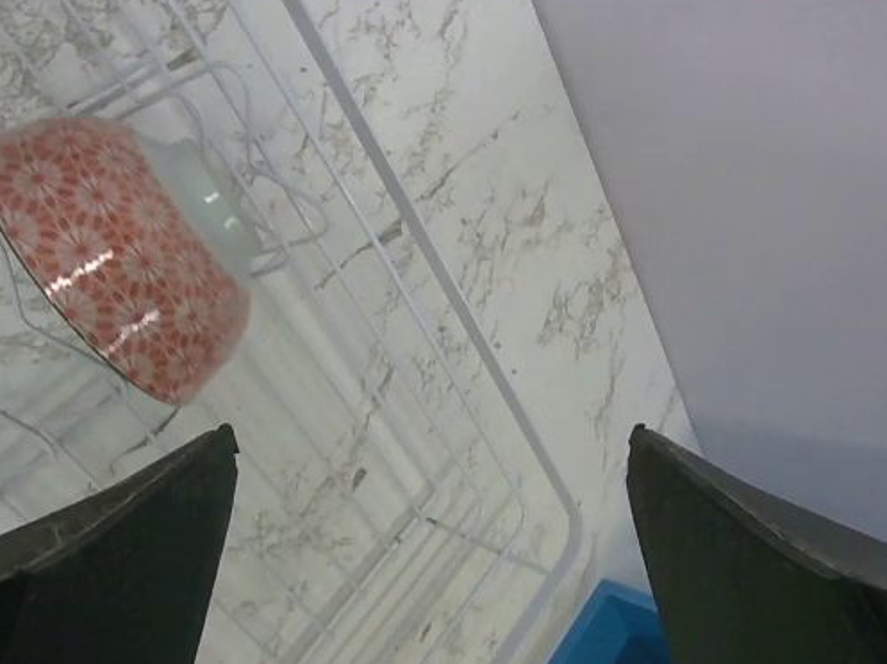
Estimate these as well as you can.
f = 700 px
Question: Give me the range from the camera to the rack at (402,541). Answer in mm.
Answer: 456 mm

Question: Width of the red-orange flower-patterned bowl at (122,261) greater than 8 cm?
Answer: no

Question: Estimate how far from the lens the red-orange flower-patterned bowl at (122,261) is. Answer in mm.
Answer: 212 mm

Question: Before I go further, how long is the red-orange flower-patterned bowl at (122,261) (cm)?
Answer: 10.1 cm

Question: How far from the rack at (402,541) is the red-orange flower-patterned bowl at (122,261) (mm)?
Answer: 297 mm

